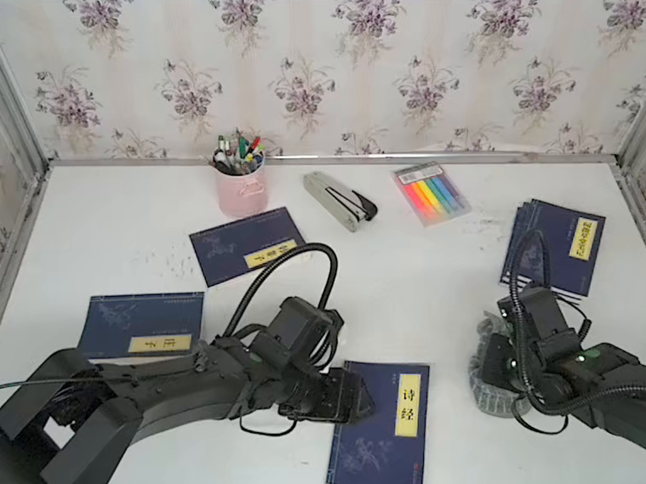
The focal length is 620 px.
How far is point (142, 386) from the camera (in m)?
0.521
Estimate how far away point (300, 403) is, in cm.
76.5
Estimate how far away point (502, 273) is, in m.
1.063
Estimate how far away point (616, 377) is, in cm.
60.5
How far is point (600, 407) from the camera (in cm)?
60.3
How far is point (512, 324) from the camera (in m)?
0.718
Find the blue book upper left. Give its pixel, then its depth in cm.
(229, 251), 108.6 cm
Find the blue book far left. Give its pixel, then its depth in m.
(123, 327), 0.984 m
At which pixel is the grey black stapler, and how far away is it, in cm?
(350, 213), 111.9 cm
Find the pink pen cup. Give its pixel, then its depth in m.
(242, 198), 1.081 m
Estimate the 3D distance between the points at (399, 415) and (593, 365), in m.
0.328
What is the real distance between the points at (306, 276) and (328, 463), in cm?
31.8
